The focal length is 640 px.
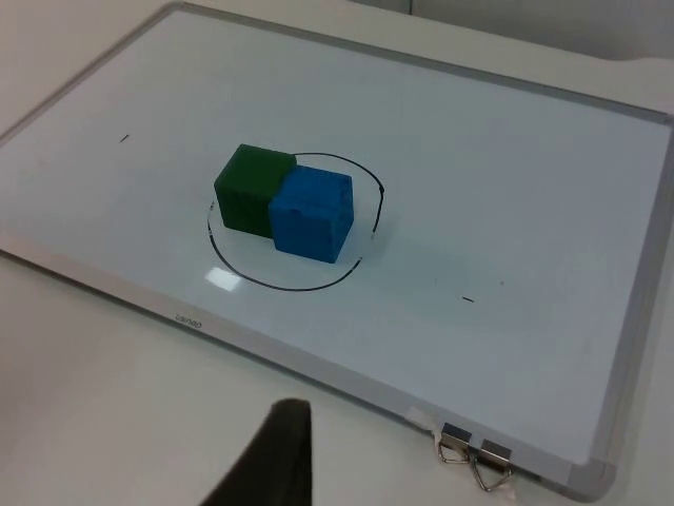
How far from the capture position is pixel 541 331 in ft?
1.476

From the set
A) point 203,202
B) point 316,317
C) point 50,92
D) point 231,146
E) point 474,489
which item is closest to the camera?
point 474,489

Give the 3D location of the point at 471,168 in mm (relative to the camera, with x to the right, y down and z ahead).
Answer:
(119, -90, 563)

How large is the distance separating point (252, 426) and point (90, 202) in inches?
10.37

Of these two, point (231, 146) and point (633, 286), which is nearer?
point (633, 286)

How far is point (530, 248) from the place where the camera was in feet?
1.642

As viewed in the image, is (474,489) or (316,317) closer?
(474,489)

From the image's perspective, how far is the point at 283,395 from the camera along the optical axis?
1.409ft

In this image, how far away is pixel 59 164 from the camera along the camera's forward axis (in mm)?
590

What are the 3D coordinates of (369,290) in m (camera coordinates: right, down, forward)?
(0.025, 0.015, 0.479)

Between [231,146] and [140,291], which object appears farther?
[231,146]

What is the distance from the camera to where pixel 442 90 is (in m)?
0.639

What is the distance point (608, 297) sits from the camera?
18.37 inches

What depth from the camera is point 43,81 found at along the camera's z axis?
0.685 m

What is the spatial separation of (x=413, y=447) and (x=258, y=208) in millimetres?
210

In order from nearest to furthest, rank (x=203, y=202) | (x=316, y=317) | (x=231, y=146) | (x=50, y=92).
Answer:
(x=316, y=317)
(x=203, y=202)
(x=231, y=146)
(x=50, y=92)

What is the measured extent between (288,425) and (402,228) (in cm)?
42.5

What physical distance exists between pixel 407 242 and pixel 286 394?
0.159 meters

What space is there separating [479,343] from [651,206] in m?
0.203

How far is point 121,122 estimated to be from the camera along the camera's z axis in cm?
62.7

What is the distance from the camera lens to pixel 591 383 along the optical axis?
0.422 m

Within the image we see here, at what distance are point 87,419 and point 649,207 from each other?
45.3cm

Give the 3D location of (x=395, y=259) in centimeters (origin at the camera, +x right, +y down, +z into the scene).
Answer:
(4.7, -0.9, 49.8)
